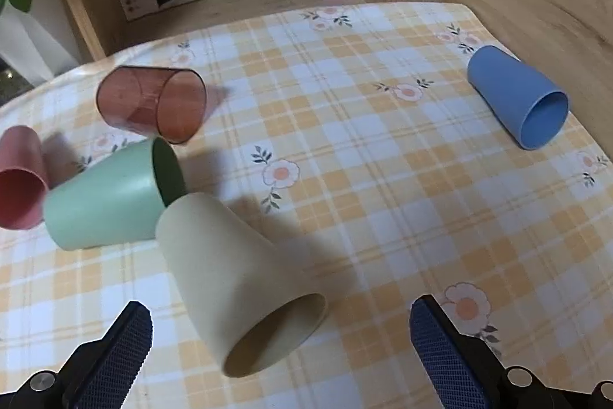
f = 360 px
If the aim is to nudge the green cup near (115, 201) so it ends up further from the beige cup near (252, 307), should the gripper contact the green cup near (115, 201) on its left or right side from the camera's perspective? Right.
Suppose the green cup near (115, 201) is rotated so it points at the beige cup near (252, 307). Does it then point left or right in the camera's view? Right.
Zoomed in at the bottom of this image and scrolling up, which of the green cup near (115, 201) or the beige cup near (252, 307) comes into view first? The beige cup.
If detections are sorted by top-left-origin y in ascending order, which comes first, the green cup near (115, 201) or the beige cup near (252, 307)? The green cup.
